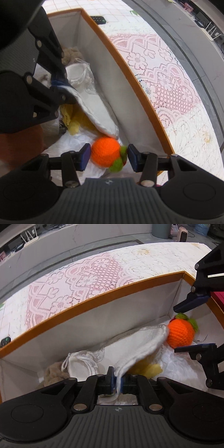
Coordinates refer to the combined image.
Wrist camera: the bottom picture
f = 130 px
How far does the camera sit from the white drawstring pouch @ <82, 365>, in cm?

approximately 16.1 centimetres

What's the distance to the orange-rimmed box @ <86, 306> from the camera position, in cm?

approximately 14.3 centimetres

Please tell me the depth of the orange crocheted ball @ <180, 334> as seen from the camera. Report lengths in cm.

approximately 14.5 centimetres

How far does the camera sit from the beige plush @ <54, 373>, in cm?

approximately 17.2 centimetres

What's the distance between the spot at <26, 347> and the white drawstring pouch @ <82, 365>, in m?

approximately 0.084 metres

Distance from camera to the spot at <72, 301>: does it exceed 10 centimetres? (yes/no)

yes

